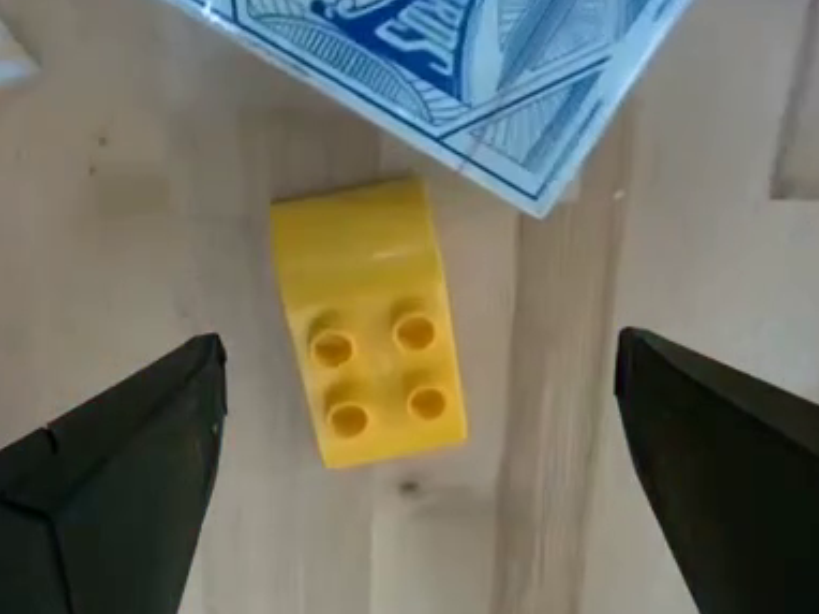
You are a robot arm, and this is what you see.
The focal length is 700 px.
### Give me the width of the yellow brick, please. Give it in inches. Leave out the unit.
1.3

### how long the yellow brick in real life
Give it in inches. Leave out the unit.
2.3

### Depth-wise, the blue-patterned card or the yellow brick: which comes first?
blue-patterned card

